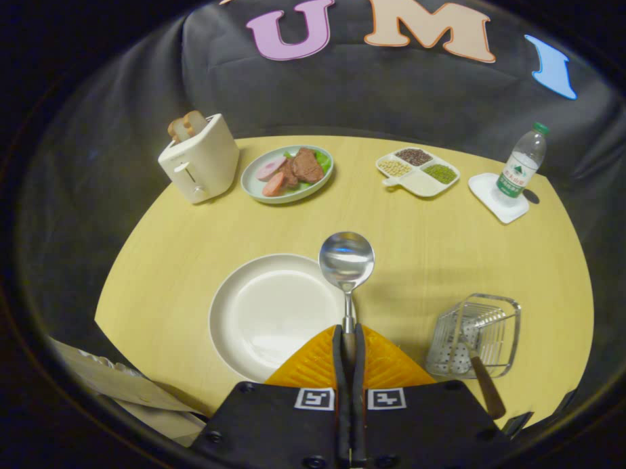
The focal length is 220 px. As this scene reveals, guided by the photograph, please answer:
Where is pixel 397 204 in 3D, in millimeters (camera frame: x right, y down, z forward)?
(158, -67, 397)

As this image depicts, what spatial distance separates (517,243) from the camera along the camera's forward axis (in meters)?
0.285

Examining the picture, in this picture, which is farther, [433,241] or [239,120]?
[239,120]

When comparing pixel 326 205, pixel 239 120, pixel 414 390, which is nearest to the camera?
pixel 414 390

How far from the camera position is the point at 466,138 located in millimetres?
480

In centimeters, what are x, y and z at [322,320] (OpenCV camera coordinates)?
(0.9, 13.4, 28.2)

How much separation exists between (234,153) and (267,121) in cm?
25.4

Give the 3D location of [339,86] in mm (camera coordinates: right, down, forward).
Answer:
(53, -500, 512)

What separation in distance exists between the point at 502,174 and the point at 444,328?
366mm

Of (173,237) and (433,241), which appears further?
(173,237)

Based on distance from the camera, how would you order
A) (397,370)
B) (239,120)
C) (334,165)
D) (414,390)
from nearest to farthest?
1. (414,390)
2. (397,370)
3. (334,165)
4. (239,120)

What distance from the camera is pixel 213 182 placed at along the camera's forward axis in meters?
0.468

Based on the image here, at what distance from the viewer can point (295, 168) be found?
470 millimetres

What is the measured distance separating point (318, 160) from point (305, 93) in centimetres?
31.8

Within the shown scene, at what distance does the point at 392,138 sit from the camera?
23.85 inches

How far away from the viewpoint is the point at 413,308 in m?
0.275

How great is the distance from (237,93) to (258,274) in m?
0.738

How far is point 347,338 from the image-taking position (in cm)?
11.8

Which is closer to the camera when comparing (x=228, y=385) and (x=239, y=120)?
(x=228, y=385)

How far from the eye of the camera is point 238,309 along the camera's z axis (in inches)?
12.18

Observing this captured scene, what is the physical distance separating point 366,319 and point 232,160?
52.8cm

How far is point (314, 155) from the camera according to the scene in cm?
50.1

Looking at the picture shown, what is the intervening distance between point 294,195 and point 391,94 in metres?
0.445
